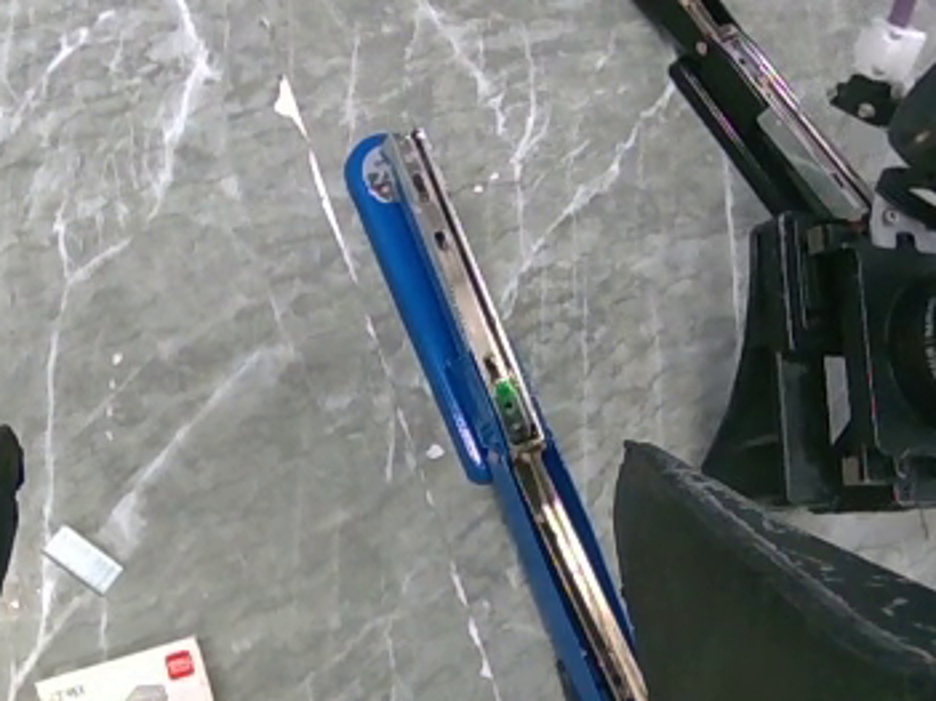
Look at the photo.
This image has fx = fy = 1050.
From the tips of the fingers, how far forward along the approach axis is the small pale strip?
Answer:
3.6 inches.
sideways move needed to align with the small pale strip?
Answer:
Left by 3.6 inches.
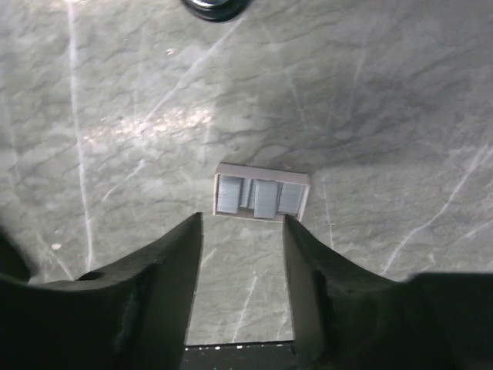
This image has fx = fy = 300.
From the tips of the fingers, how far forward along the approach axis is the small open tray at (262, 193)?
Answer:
1.1 inches.
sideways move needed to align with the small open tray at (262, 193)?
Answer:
Right by 0.4 inches.
